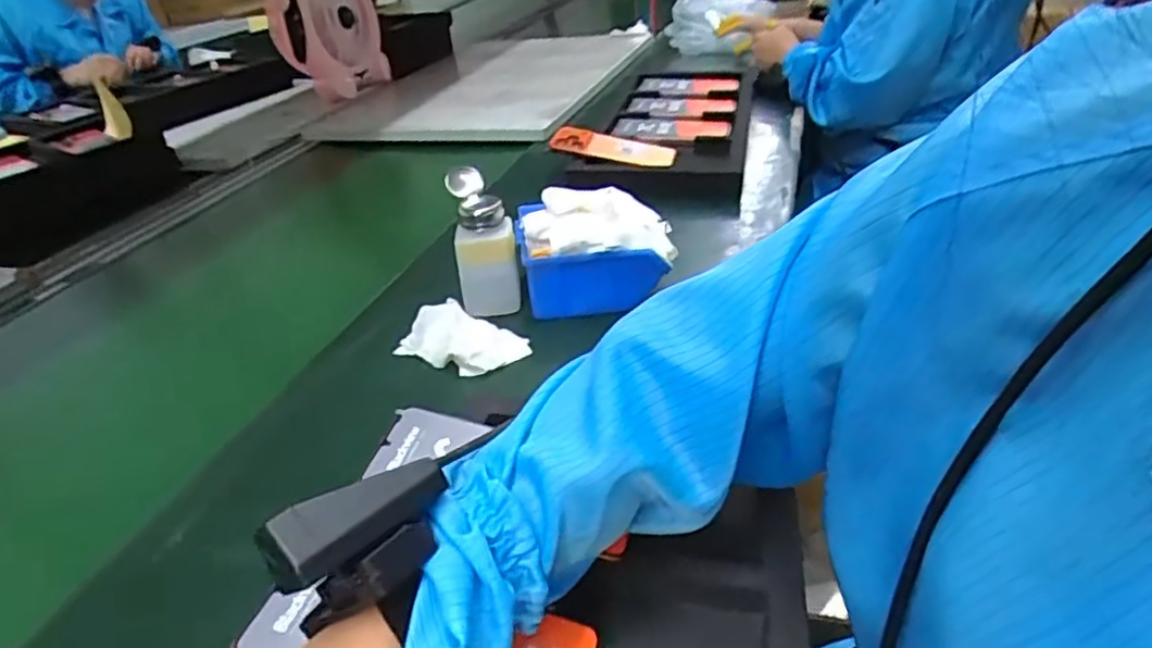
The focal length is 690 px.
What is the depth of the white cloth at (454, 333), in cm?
60.1
